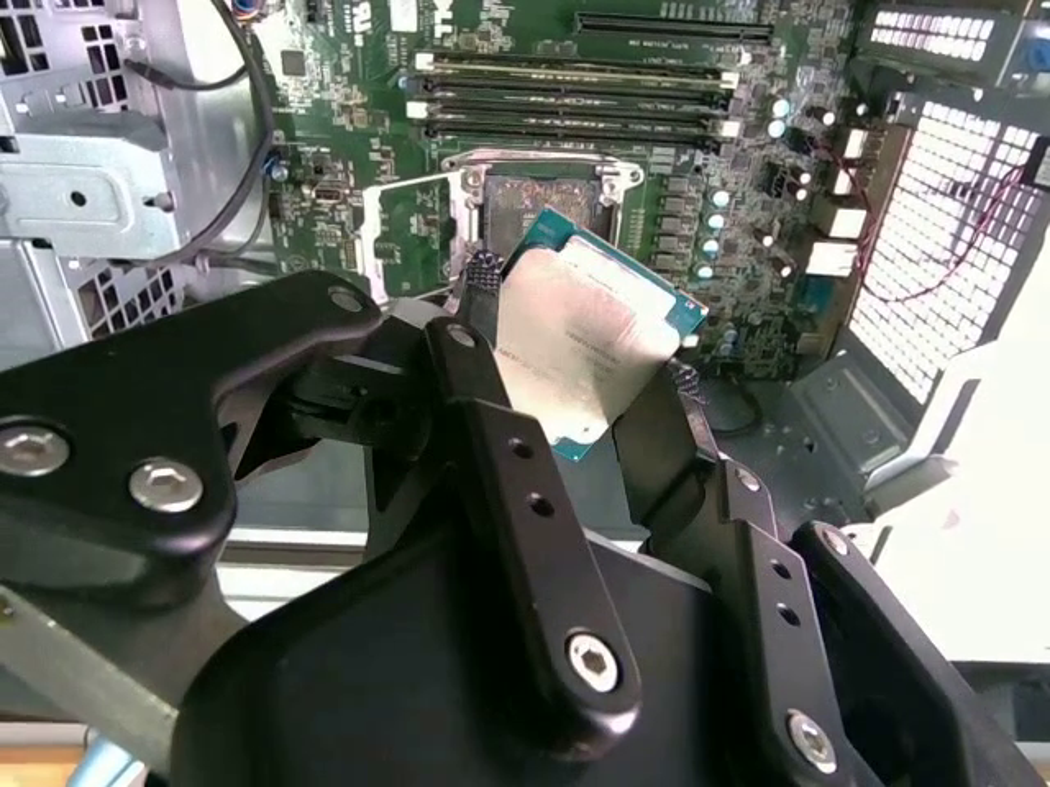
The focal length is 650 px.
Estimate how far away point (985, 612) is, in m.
0.298
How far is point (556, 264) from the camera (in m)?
0.138
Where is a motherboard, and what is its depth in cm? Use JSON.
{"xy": [661, 122], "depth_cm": 31.7}
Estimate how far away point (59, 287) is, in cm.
27.8
